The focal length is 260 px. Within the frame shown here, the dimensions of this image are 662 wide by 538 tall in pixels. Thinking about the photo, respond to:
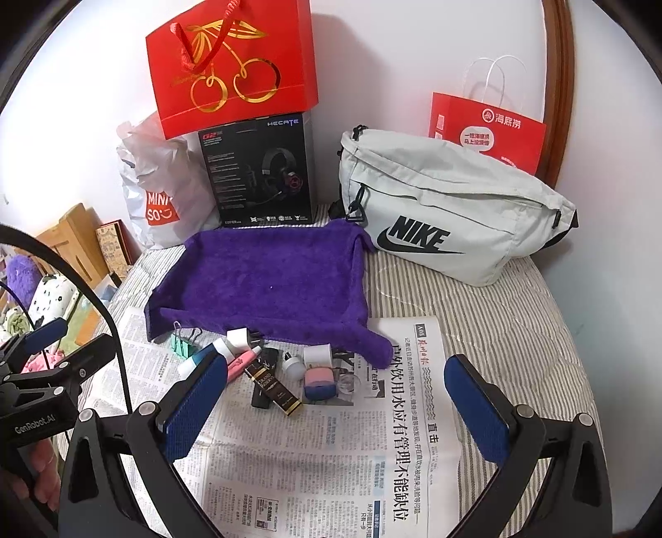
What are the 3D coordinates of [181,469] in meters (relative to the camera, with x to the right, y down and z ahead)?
(-0.179, 0.217, 0.191)

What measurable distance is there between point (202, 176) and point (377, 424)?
53.6 cm

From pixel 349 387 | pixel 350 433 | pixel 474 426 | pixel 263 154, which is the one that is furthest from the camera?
pixel 263 154

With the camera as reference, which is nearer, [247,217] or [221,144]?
[221,144]

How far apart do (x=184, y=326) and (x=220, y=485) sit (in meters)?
0.243

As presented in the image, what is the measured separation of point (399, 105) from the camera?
417 millimetres

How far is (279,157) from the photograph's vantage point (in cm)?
41.8

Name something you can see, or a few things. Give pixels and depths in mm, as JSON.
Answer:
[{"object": "white cap", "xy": [293, 366], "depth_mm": 281}, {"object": "white cylinder", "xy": [317, 354], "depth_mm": 286}]

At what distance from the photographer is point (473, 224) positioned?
32.2 centimetres

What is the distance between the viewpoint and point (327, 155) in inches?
19.90

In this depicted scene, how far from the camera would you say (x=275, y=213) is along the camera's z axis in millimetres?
506

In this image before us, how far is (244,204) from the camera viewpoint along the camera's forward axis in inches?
19.29

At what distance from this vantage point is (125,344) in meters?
0.316

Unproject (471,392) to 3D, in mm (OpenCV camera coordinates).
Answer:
(51, 42, 80)

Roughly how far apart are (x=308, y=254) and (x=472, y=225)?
27.4 cm

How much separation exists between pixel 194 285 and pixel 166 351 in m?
0.135

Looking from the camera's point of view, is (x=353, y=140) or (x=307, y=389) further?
(x=353, y=140)

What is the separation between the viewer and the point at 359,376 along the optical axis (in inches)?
11.37
